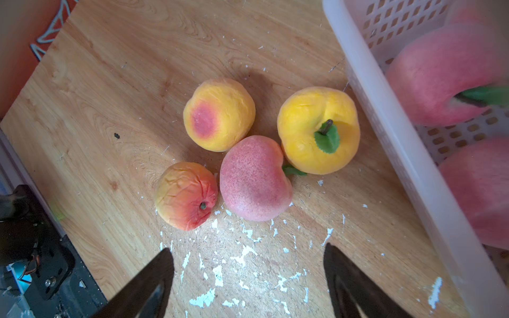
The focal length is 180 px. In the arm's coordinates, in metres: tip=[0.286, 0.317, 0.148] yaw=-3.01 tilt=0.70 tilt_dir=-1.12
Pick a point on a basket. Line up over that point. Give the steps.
Basket: pixel (385, 115)
Spot straight below the gripper: (277, 221)
Offset right in the image ≈ 0.080 m
Offset up in the image ≈ 0.075 m
Image right, in the arm's axes = (cos(yaw), sin(yaw)) = (cos(-3.01), sin(-3.01)) = (-0.991, -0.131)
Image up, in the arm's axes = (-sin(yaw), cos(yaw)) = (0.131, -0.991)
Move = offset right × image right + offset up × image up = 0.080 × (-0.991, -0.131) + 0.075 × (0.131, -0.991) = (-0.069, -0.085) m
New position = tip + move = (0.286, 0.317) + (-0.069, -0.085) = (0.217, 0.232) m
Length of the move = √((-0.069)² + (-0.085)²) = 0.109 m
Already lined up (within 0.02 m)? 0.109 ≥ 0.02, so no
